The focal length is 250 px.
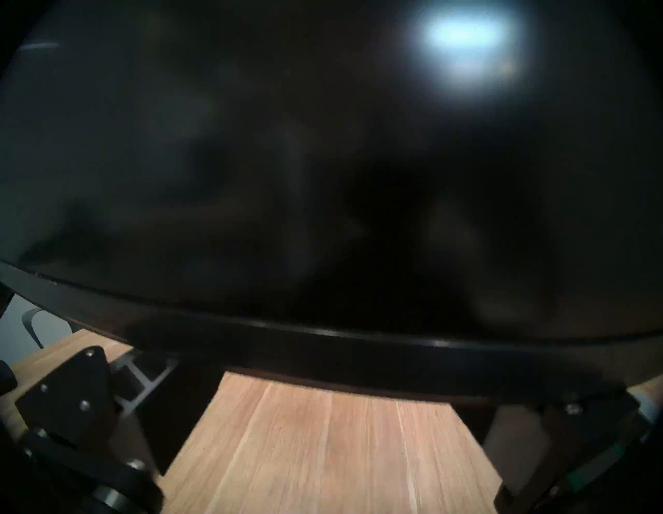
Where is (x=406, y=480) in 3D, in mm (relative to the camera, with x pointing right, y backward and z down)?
(70, -191, 205)

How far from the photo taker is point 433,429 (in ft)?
0.82

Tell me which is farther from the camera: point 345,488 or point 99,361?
point 345,488

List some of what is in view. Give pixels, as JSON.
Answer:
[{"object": "bottom bezel", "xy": [358, 351]}]

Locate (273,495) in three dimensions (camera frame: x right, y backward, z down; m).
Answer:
(-0.047, -0.179, 0.210)

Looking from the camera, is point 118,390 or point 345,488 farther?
point 345,488

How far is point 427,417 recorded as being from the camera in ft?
0.88

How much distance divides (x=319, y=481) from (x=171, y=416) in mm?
213

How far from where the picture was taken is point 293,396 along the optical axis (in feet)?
1.03

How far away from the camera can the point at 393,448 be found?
0.751 feet

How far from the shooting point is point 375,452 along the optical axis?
0.744 ft

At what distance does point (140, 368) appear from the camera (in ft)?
0.20

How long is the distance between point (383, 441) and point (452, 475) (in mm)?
75

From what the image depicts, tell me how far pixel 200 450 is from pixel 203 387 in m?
0.24

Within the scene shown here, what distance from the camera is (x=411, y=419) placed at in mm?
268

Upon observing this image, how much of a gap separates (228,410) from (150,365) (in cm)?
28.6

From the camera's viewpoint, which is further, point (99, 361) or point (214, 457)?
point (214, 457)

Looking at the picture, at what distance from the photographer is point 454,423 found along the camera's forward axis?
0.831 ft
